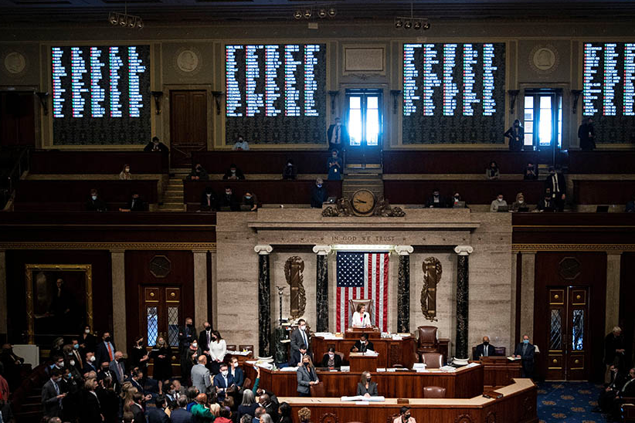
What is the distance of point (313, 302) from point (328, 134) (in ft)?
18.4

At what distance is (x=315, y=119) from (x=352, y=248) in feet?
20.1

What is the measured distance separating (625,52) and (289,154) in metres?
10.5

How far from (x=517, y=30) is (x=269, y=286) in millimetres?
10801

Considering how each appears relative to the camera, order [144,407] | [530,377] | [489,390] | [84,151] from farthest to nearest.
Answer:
[84,151], [530,377], [489,390], [144,407]

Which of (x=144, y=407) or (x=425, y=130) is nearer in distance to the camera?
(x=144, y=407)

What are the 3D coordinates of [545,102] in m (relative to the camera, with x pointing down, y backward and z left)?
(-3.30, -21.20, -6.87)

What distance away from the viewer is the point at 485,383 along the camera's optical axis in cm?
1516

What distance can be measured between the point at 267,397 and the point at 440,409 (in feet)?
10.6

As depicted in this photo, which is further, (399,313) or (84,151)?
(84,151)

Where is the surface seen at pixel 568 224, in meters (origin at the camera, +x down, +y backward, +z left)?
(0.30, -16.61, -5.94)

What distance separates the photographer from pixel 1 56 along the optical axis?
2235 centimetres

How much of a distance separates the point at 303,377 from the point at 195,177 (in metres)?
7.75

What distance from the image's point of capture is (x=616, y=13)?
20511 mm

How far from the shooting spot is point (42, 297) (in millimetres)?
17803

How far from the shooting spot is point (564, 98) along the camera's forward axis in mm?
21120

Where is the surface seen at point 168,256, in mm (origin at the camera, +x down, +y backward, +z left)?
(1108, -17535, 3658)

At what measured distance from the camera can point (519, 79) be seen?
21.1 meters

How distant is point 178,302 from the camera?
17594 mm

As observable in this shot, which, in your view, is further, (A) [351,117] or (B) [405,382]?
(A) [351,117]

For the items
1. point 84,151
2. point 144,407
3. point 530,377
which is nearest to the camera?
point 144,407

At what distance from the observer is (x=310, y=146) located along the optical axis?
21.7m

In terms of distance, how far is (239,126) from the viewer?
71.8 feet
